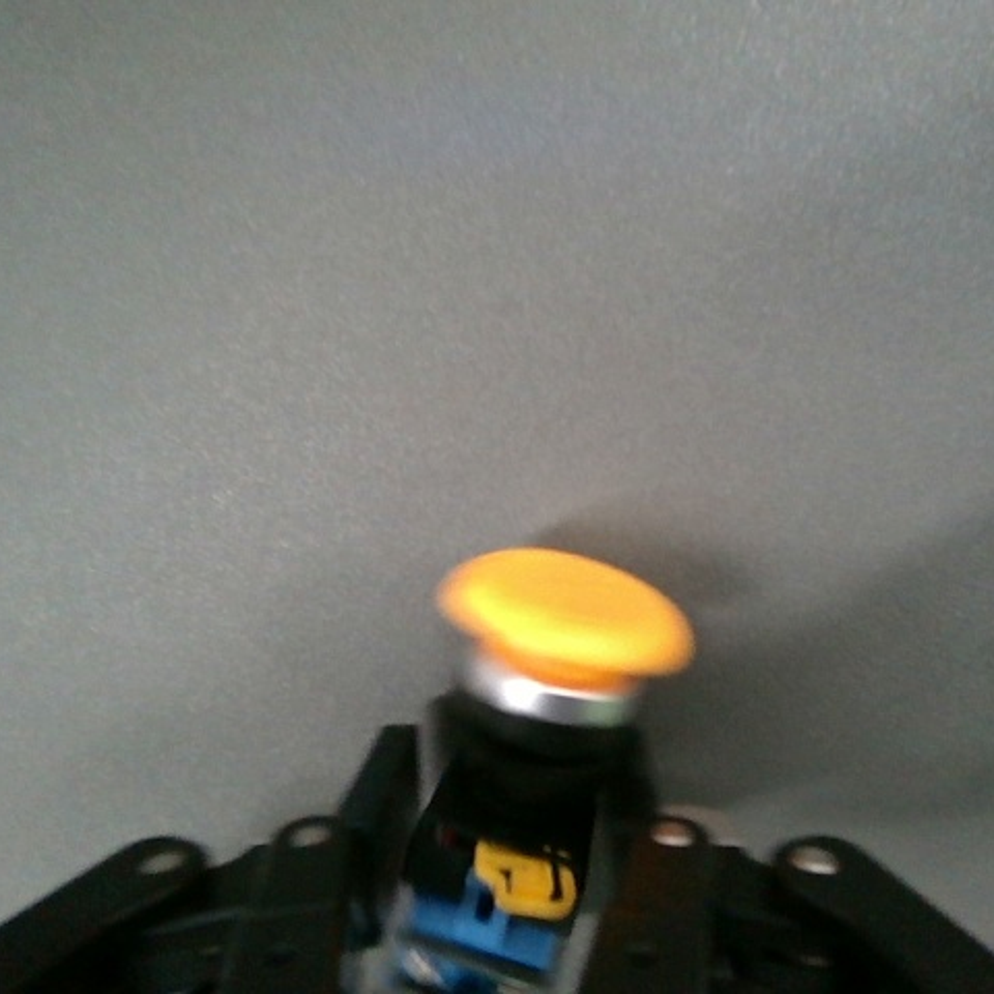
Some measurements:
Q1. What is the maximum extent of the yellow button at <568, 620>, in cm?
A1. 5.0 cm

